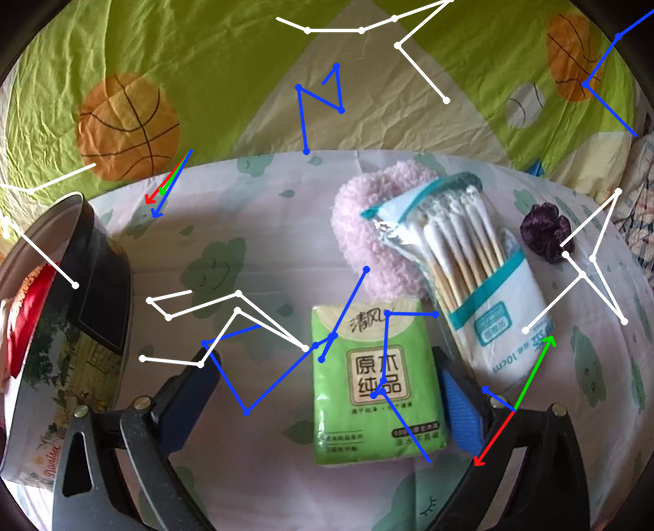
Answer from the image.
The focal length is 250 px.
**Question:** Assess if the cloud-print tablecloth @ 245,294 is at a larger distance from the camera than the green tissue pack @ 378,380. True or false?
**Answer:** True.

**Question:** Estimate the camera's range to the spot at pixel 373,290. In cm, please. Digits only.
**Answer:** 12.7

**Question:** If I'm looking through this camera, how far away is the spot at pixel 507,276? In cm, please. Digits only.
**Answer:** 8.1

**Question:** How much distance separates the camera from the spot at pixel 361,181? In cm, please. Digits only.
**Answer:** 11.5

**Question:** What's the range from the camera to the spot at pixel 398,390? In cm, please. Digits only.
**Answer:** 8.1

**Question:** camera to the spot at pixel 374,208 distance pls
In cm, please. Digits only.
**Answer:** 10.1

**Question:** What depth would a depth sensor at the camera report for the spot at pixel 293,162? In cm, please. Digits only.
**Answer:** 23.4

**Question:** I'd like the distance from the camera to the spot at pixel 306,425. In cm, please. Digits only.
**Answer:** 10.0

